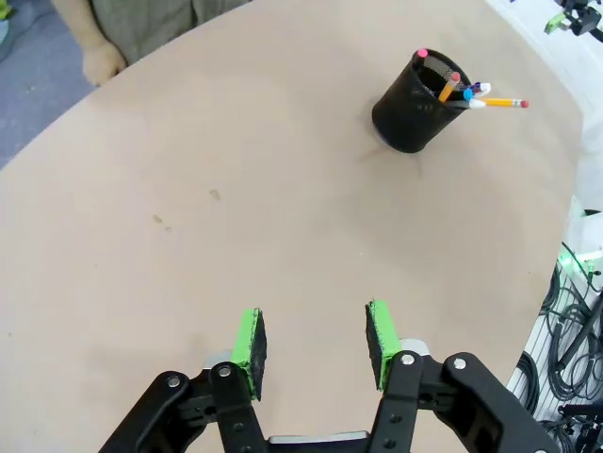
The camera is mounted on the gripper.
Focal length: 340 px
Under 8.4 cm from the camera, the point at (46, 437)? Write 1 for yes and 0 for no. 0
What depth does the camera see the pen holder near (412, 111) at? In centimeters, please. Approximately 32.2 cm.
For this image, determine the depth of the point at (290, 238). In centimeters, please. Approximately 32.0 cm.
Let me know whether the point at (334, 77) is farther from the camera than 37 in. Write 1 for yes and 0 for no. 0
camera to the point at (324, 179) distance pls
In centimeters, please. Approximately 34.7 cm.
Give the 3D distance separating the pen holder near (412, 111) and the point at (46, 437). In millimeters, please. Approximately 479 mm.
